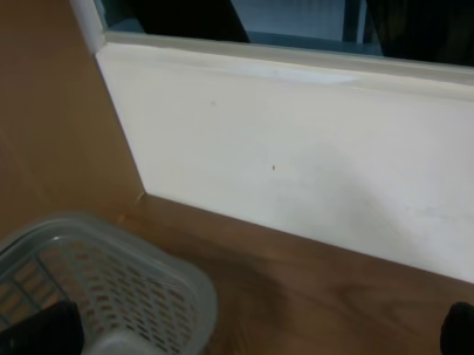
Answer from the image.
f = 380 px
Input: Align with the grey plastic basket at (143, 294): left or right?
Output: left
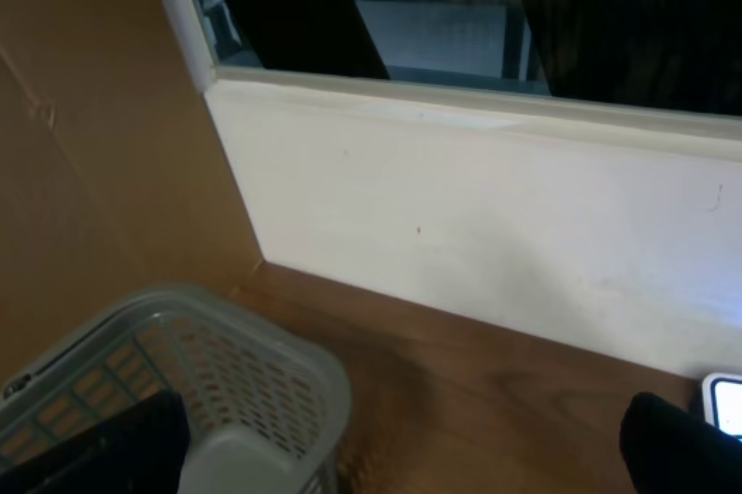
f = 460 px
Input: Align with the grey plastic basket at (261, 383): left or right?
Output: left
